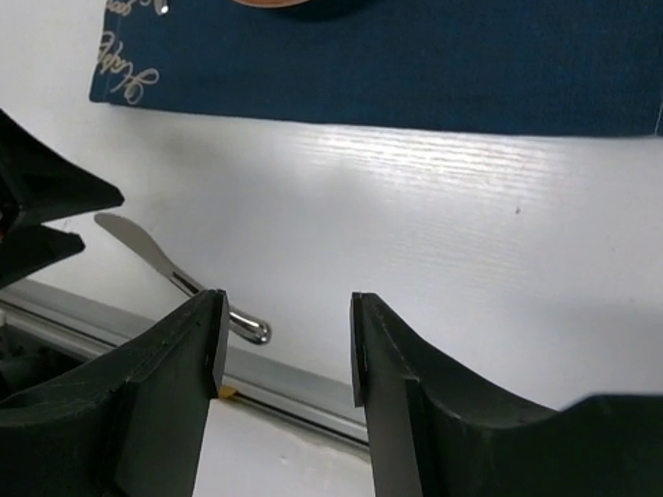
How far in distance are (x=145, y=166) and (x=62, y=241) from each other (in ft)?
0.355

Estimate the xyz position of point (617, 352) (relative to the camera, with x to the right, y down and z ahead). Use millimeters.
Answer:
(156, 57, 300)

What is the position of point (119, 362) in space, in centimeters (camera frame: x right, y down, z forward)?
(-3.7, 2.0, 9.3)

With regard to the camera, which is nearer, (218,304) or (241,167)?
(218,304)

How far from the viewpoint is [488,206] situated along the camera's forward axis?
1.075 ft

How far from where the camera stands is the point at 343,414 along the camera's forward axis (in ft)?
1.278

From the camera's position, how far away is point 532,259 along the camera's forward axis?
0.318 m

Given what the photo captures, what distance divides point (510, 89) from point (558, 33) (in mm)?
38

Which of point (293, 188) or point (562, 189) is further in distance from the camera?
point (293, 188)

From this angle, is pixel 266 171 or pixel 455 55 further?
pixel 266 171

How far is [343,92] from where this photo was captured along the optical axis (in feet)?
1.200

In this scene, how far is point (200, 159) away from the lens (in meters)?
0.436

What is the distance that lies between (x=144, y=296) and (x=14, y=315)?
20.6 centimetres

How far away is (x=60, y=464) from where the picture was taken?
57mm

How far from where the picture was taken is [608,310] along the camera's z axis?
0.300 meters

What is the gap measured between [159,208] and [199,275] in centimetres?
7.2

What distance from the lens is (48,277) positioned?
550mm

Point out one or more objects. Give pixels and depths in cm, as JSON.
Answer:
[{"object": "mat", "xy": [433, 49], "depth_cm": 33.3}, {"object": "knife", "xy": [180, 274], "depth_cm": 45.6}]
